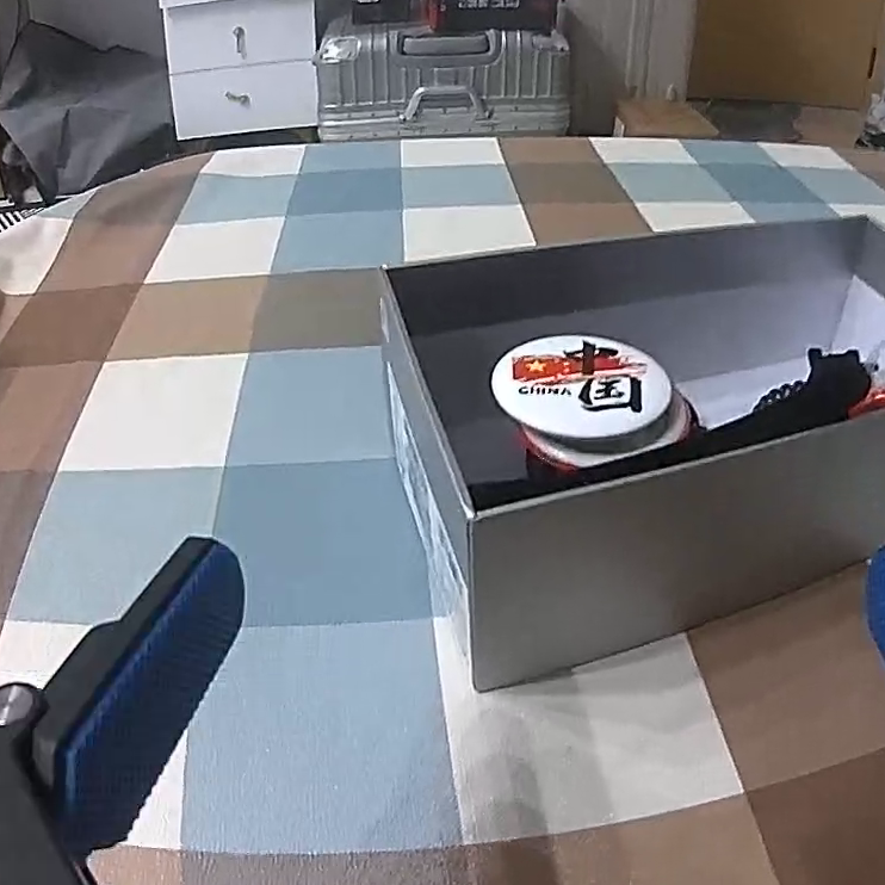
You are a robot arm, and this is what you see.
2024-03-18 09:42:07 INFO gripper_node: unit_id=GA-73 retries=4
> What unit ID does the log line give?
GA-73
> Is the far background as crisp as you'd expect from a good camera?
No, it's somewhat soft
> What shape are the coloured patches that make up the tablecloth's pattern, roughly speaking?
Rectangular
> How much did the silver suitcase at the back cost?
The photo can't tell us what the suitcase cost.
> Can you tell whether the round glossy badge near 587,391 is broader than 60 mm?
no
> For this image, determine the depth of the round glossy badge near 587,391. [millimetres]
169
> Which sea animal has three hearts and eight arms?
An octopus has three hearts and eight arms.
